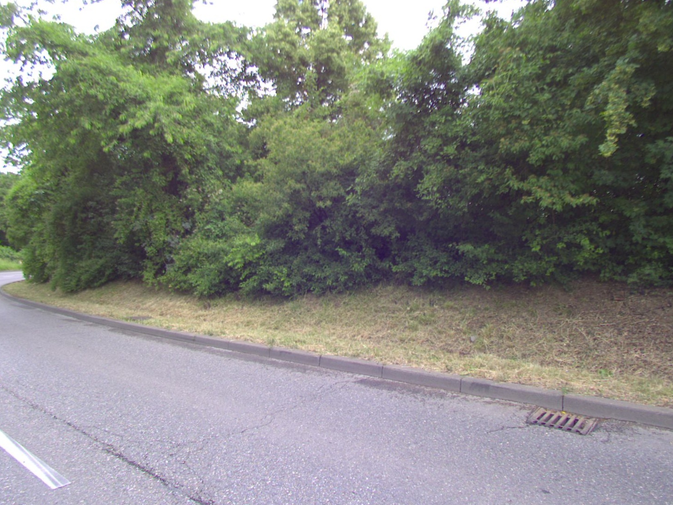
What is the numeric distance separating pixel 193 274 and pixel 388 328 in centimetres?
655

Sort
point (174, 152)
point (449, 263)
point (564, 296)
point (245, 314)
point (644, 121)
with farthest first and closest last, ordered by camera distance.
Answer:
point (174, 152) > point (245, 314) > point (449, 263) > point (564, 296) > point (644, 121)

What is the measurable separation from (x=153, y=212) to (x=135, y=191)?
77 cm

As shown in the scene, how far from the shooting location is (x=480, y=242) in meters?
7.86

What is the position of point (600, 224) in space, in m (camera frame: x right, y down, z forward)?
(3.54, -0.36, 6.46)

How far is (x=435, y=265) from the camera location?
8.32 metres

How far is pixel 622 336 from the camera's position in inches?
236

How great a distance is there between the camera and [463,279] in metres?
8.14

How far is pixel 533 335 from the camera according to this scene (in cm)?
648

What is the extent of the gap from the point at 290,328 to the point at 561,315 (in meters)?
4.56

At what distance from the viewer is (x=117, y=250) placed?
54.5 feet

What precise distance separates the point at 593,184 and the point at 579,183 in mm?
718

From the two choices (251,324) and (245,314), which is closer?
(251,324)

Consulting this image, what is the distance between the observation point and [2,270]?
175ft

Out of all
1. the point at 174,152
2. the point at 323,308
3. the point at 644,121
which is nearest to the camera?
the point at 644,121

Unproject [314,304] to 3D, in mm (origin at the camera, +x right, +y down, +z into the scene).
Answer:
(-468, 1028, 9403)

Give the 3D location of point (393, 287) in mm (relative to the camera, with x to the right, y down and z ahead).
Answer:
(1048, 641, 8778)

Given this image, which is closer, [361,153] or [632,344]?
[632,344]

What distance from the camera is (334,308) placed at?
29.4 ft

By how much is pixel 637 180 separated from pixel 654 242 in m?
0.87

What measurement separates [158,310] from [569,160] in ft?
33.4

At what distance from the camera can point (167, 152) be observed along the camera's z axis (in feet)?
42.4

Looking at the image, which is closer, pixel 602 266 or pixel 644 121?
pixel 644 121
